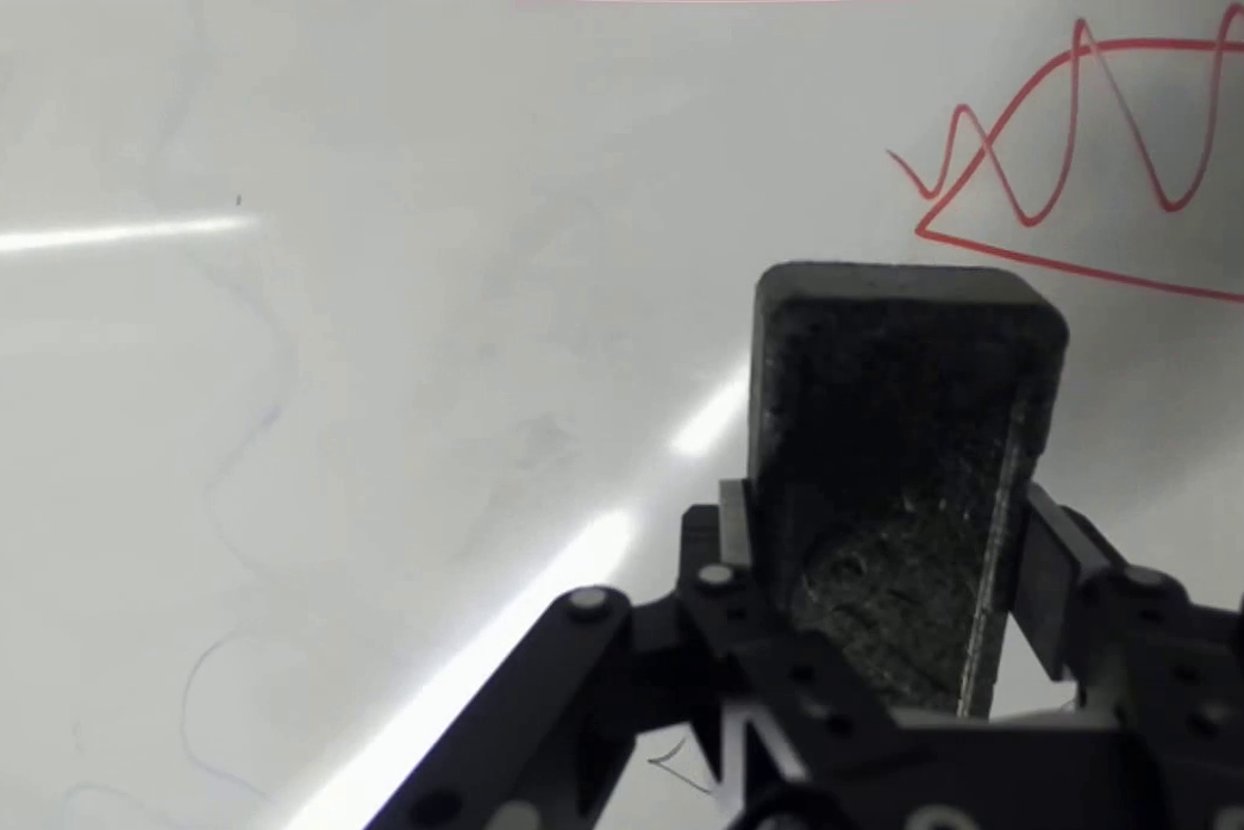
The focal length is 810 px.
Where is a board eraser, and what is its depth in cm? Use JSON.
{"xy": [910, 353], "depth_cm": 13.6}
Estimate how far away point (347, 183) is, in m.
0.27
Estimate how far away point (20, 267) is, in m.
0.32
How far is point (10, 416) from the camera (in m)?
0.34
